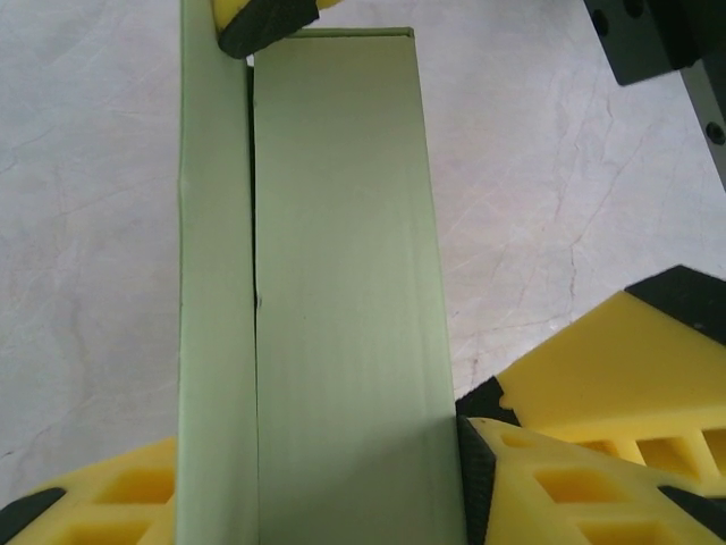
camera to the paper box at pixel (x=342, y=284) distance pls
In cm, please. Just the number.
=> 9.0
Lateral offset, tool tip to the paper box at pixel (x=342, y=284)? In cm, please.
=> 0.4 to the left
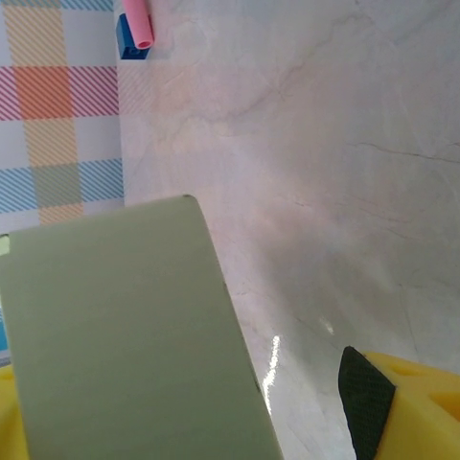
camera to the small pink-and-blue stick at pixel (x=134, y=27) distance pls
In cm, please. Just the number.
=> 42.7
Lateral offset, tool tip to the small pink-and-blue stick at pixel (x=134, y=27)? In cm, please.
=> 8.0 to the left
